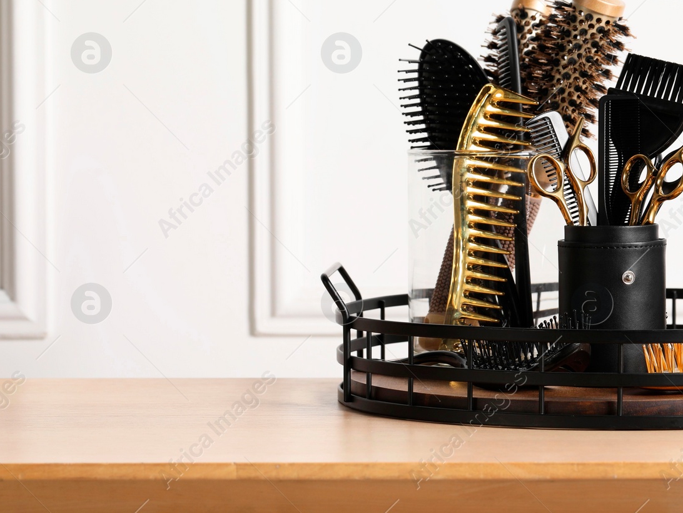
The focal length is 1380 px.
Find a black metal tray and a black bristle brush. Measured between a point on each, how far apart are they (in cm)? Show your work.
Black metal tray: pixel (617, 380), depth ~ 86.0 cm
Black bristle brush: pixel (441, 127), depth ~ 98.3 cm
Offset in the image plane ~ 19.7 cm
Depth offset = 98.3 - 86.0 = 12.3 cm
Total distance = sqrt(offset in the image plane**2 + depth offset**2) = sqrt(19.7**2 + 12.3**2) = 23.2 cm
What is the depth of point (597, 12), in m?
0.982
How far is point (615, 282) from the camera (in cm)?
91.0
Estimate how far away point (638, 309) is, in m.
0.913
